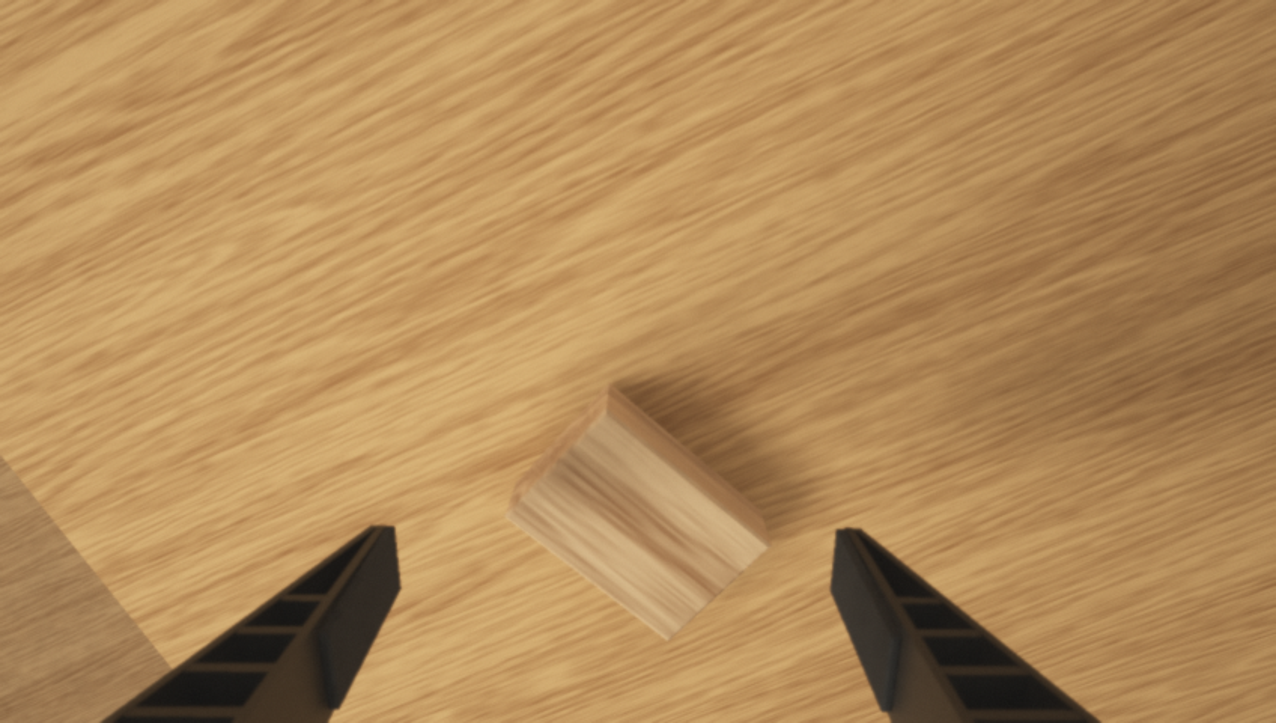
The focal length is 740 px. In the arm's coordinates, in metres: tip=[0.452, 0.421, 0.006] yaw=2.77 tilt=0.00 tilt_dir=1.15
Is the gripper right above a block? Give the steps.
Block: pixel (638, 514)
Where the gripper would land: (618, 496)
Offset right in the image: about 0.005 m
Offset up in the image: about -0.005 m
Image right, in the arm's axes = (cos(yaw), sin(yaw)) = (cos(2.77), sin(2.77)) = (-0.932, 0.363)
Image up, in the arm's axes = (-sin(yaw), cos(yaw)) = (-0.363, -0.932)
Move = offset right * image right + offset up * image up = 0.005 * (-0.932, 0.363) + (-0.005) * (-0.363, -0.932) = (-0.003, 0.006) m
Target = tip + move = (0.452, 0.421) + (-0.003, 0.006) = (0.449, 0.427) m
Distance to move = sqrt((-0.003)^2 + 0.006^2) = 0.007 m
Lined up (within 0.02 m)? 0.007 < 0.02, so yes
